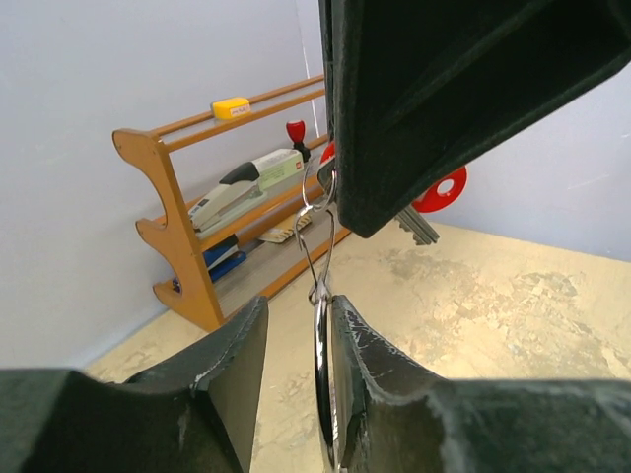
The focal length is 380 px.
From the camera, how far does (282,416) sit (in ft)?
1.464

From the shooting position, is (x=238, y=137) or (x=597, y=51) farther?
(x=238, y=137)

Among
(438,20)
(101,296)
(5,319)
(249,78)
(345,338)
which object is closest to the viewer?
(438,20)

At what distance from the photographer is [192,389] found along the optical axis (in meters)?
0.063

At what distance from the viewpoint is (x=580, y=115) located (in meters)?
0.563

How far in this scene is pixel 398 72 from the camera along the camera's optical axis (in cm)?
8.6

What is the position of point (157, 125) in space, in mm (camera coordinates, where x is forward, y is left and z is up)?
(610, 261, 183)

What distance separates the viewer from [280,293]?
0.645 m

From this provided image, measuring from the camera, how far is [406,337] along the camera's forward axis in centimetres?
51.9

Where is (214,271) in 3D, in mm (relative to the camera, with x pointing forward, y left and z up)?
(708, 196, -58)

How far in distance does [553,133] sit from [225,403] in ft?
2.224

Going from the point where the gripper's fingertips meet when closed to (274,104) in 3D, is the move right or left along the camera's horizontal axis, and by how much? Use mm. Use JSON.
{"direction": "left", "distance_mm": 57}

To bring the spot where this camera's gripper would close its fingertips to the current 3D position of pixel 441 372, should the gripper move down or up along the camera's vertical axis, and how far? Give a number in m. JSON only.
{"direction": "down", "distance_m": 0.136}

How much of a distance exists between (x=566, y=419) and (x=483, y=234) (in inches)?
28.41

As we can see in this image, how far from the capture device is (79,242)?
0.559 m

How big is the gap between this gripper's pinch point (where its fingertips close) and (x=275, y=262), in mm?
585

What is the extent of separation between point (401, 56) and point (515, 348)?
0.484 m

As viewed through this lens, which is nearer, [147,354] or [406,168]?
[406,168]

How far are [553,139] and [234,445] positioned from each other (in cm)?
67.8

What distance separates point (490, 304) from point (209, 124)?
0.456 metres

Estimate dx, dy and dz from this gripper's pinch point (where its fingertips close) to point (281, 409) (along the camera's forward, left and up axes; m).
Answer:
(0.306, 0.038, -0.177)

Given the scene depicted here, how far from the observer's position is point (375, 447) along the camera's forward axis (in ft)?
0.183

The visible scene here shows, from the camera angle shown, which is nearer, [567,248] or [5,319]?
[5,319]

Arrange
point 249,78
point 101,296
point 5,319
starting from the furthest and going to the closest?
1. point 249,78
2. point 101,296
3. point 5,319

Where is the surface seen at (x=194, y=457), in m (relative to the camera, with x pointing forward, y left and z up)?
(0.061, 0.020, -0.035)

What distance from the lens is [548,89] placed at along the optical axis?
0.085m

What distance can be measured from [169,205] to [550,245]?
596 mm
